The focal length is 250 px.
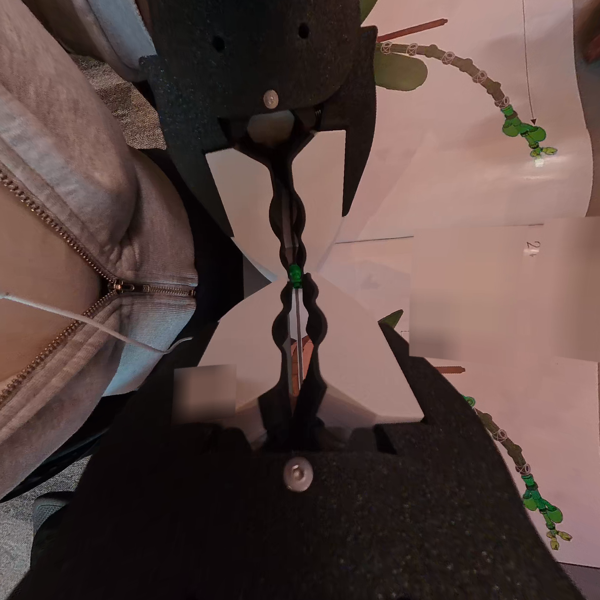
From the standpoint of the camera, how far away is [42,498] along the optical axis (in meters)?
0.246

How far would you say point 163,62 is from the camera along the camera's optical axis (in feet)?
0.291

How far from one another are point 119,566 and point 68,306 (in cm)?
15.2

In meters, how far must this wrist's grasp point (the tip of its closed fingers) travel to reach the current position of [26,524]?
1.941

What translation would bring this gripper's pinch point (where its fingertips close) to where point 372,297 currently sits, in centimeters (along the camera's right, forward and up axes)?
(5.0, 2.5, -0.9)

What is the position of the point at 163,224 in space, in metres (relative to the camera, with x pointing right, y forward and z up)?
(-0.126, 0.234, 0.070)

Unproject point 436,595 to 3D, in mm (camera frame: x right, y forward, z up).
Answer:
(20, 36, -43)

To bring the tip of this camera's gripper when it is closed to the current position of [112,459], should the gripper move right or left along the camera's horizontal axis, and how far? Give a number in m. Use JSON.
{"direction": "left", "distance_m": 0.040}

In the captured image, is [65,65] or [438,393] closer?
[438,393]

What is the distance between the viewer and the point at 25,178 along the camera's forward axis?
0.390 ft

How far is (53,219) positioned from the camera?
0.132 meters

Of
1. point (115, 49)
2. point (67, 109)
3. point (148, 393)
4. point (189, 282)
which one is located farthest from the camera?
point (189, 282)

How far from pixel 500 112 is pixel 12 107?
0.828 feet

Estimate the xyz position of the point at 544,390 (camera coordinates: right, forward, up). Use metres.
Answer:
(0.143, 0.147, -0.053)

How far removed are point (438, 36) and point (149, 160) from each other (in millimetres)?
280

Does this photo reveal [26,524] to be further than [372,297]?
Yes

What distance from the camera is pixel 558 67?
0.480ft

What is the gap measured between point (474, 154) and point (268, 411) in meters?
0.188

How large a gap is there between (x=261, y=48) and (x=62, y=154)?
0.365 feet

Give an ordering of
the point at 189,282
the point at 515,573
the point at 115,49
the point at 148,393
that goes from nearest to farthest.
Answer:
the point at 515,573 < the point at 148,393 < the point at 115,49 < the point at 189,282

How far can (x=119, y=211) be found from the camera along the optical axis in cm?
16.4

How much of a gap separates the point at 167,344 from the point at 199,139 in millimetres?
215

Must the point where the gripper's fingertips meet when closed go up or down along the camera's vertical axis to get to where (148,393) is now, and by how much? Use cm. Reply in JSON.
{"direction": "down", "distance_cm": 3.6}

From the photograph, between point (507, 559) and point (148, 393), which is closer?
point (507, 559)

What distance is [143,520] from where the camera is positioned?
4.3 centimetres

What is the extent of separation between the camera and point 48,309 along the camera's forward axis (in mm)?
131

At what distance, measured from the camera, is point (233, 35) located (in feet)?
0.285
